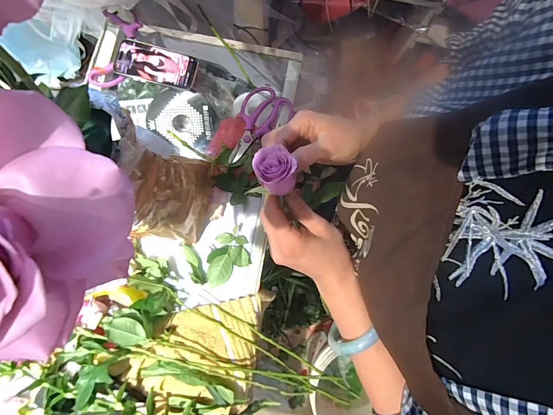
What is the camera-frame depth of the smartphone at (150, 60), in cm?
58.1
